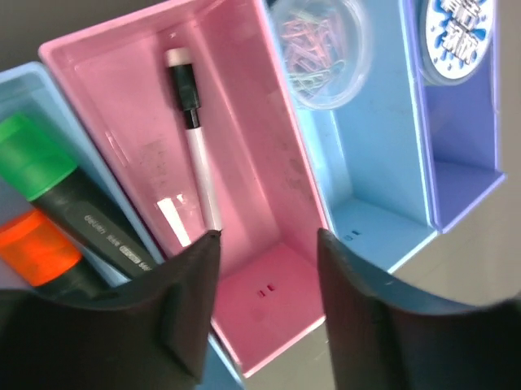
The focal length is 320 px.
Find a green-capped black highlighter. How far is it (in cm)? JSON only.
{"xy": [35, 166], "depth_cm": 13.9}
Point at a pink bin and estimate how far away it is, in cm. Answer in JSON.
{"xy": [107, 65], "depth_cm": 15.7}
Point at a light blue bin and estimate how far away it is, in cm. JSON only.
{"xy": [33, 101], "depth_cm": 14.5}
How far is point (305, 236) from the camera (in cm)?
19.2
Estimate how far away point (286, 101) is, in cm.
13.2
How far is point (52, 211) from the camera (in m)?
0.15
